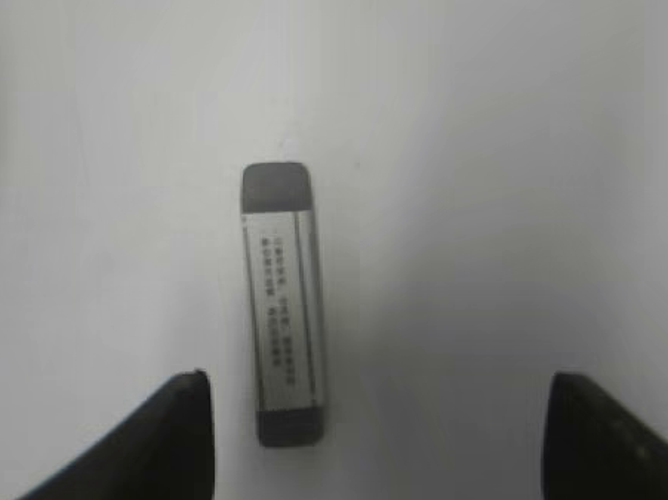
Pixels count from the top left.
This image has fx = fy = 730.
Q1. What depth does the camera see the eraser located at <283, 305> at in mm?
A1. roughly 167 mm

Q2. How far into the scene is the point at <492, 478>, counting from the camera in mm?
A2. roughly 179 mm

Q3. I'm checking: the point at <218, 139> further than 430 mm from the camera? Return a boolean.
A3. false

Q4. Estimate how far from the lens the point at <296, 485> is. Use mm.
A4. roughly 180 mm

